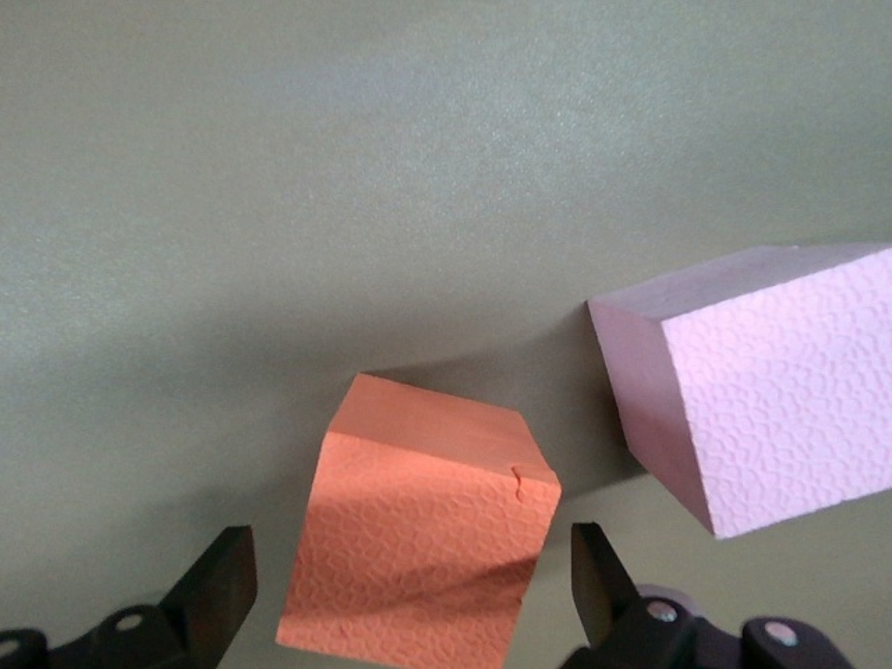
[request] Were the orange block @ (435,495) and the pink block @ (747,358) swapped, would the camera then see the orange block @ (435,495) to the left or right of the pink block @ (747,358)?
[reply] right
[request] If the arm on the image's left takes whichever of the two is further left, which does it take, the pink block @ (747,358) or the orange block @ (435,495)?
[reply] the orange block
